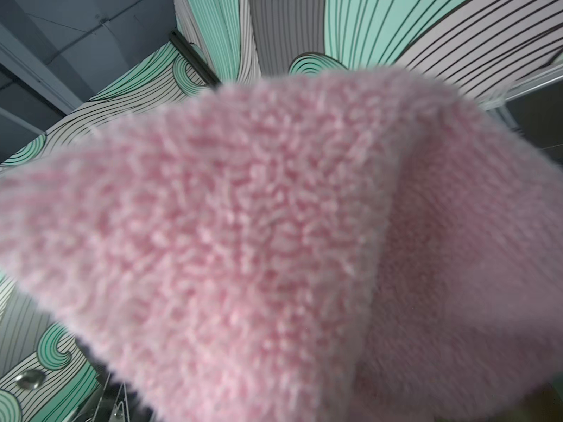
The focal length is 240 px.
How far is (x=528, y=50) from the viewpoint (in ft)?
0.774

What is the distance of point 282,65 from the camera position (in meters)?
0.480

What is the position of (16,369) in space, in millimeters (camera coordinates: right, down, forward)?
(-612, 340, 536)

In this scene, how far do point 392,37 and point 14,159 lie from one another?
0.808 metres

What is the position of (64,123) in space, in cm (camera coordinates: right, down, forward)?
(-54.9, -20.5, 58.3)

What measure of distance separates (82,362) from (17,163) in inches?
18.82

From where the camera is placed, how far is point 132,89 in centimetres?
63.6

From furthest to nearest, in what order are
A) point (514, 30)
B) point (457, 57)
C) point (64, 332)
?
1. point (64, 332)
2. point (457, 57)
3. point (514, 30)

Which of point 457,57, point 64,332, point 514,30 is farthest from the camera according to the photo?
point 64,332

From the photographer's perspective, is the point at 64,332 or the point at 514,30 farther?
the point at 64,332

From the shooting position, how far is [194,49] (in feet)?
2.325

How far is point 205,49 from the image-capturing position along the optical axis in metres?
0.678

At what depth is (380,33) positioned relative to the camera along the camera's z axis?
318 millimetres

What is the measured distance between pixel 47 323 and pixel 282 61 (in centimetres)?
79.5

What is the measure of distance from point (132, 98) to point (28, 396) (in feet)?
2.357

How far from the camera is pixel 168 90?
66.9cm

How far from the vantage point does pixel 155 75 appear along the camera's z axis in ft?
2.171

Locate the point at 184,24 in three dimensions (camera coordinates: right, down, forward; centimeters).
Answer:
(-29.2, -52.2, 69.7)

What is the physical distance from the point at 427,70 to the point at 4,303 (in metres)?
0.940

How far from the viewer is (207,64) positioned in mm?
711

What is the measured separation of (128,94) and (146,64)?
0.331 ft
